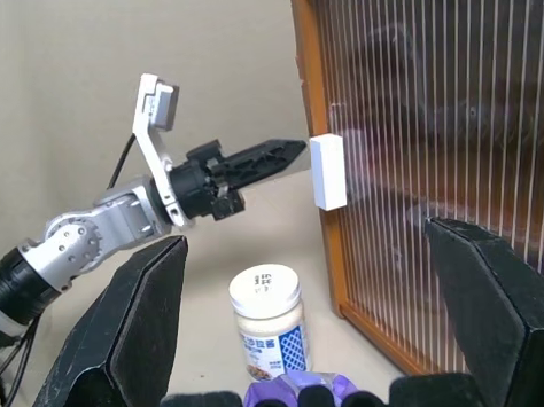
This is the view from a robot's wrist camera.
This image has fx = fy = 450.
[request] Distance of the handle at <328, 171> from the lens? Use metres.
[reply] Close to 0.364 metres.
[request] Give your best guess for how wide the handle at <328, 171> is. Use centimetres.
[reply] Approximately 2.7 centimetres.
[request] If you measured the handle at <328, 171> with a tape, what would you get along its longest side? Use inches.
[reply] Around 2.5 inches, longest side.
